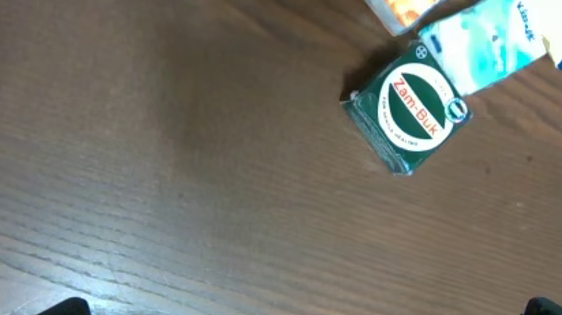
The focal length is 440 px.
Is the packet located at (x=409, y=111) small enough across to fit a 35 mm opening? Write 1 for yes and 0 for no.
0
How far off is the packet located at (x=409, y=111) from whoever took this picture? Give it in mm. No need to be exact. Tell me briefly.
277 mm.
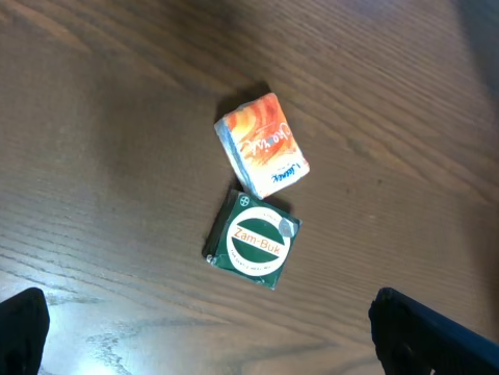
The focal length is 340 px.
Is the green square packet small enough across to fit a 200 mm opening? Write 1 for yes and 0 for no.
1
How far off is the green square packet from whoever took this picture? Give it in mm. No need to be exact. Tell me briefly.
270 mm.
